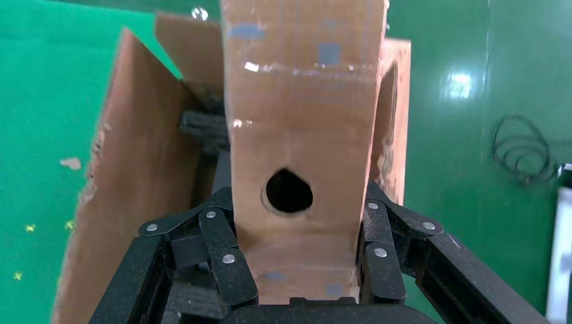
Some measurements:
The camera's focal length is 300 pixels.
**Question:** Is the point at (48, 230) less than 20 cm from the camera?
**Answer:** no

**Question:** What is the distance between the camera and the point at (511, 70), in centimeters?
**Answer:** 53.7

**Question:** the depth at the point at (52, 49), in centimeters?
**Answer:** 49.2

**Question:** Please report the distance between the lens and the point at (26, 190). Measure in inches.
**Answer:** 19.1

